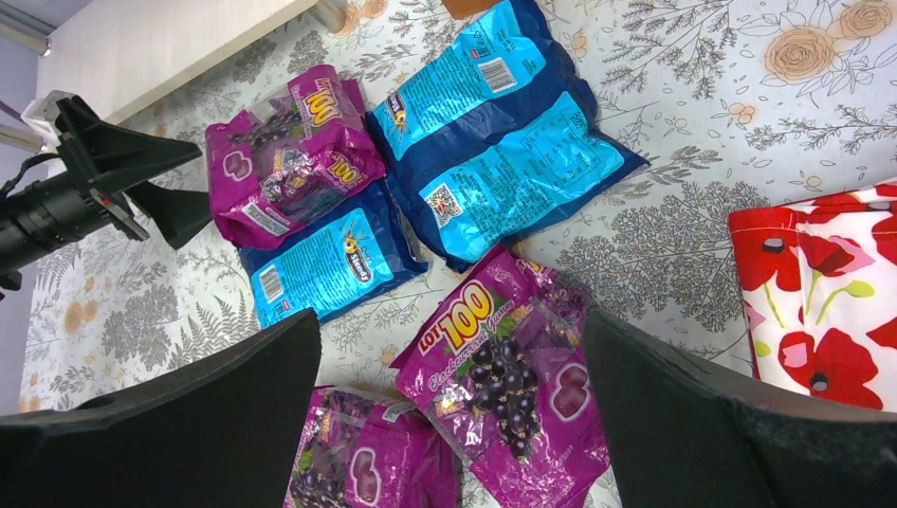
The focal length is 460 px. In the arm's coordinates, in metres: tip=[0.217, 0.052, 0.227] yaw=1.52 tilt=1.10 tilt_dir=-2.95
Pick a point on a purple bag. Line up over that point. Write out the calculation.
Purple bag: pixel (493, 375)
Where the gripper would land: (569, 326)
Gap right in the picture ~ -0.048 m
Gap up in the picture ~ -0.033 m
Picture right, in the arm's axes = (cos(yaw), sin(yaw)) = (cos(1.52), sin(1.52)) = (0.051, 0.999)
Picture up, in the arm's axes = (-sin(yaw), cos(yaw)) = (-0.999, 0.051)
Move = gap right * picture right + gap up * picture up = -0.048 * (0.051, 0.999) + (-0.033) * (-0.999, 0.051) = (0.031, -0.050) m
Goal = tip + move = (0.217, 0.052) + (0.031, -0.050) = (0.248, 0.002) m
Distance to move = sqrt(0.031**2 + (-0.050)**2) = 0.059 m
Lined up before the move (within 0.02 m)? 0.059 >= 0.02, so no
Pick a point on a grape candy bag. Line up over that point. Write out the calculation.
Grape candy bag: pixel (294, 158)
Where the gripper would land: (569, 326)
Gap right in the picture ~ -0.207 m
Gap up in the picture ~ 0.139 m
Picture right, in the arm's axes = (cos(yaw), sin(yaw)) = (cos(1.52), sin(1.52)) = (0.051, 0.999)
Picture up, in the arm's axes = (-sin(yaw), cos(yaw)) = (-0.999, 0.051)
Move = gap right * picture right + gap up * picture up = -0.207 * (0.051, 0.999) + 0.139 * (-0.999, 0.051) = (-0.149, -0.200) m
Goal = tip + move = (0.217, 0.052) + (-0.149, -0.200) = (0.068, -0.148) m
Distance to move = sqrt((-0.149)**2 + (-0.200)**2) = 0.249 m
Lined up before the move (within 0.02 m)? 0.249 >= 0.02, so no
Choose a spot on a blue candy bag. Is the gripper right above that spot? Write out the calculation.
Blue candy bag: pixel (344, 261)
Where the gripper would land: (569, 326)
Gap right in the picture ~ -0.195 m
Gap up in the picture ~ 0.059 m
Picture right, in the arm's axes = (cos(yaw), sin(yaw)) = (cos(1.52), sin(1.52)) = (0.051, 0.999)
Picture up, in the arm's axes = (-sin(yaw), cos(yaw)) = (-0.999, 0.051)
Move = gap right * picture right + gap up * picture up = -0.195 * (0.051, 0.999) + 0.059 * (-0.999, 0.051) = (-0.069, -0.192) m
Goal = tip + move = (0.217, 0.052) + (-0.069, -0.192) = (0.148, -0.140) m
Distance to move = sqrt((-0.069)**2 + (-0.192)**2) = 0.204 m
Lined up (within 0.02 m)? 0.204 >= 0.02, so no
